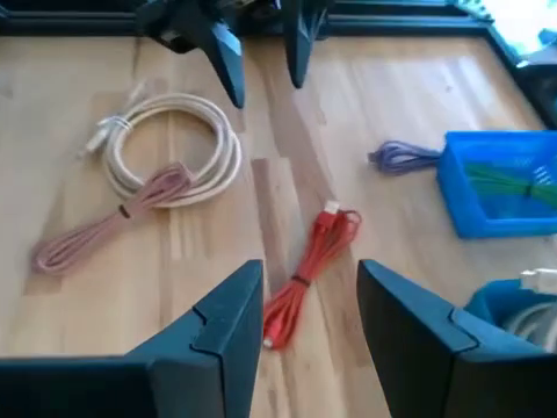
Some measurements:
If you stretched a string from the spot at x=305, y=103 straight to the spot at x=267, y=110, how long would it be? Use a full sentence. Taking depth into account, the spot at x=305, y=103 and the spot at x=267, y=110 are 5 centimeters apart.
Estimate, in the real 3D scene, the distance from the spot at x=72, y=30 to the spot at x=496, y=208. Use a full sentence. The segment joining the spot at x=72, y=30 and the spot at x=496, y=208 has a length of 57 centimeters.
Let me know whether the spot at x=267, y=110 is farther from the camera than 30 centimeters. yes
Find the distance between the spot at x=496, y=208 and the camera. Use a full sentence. Relative to the camera, the spot at x=496, y=208 sits at a depth of 41 centimeters.
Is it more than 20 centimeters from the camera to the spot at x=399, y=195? yes
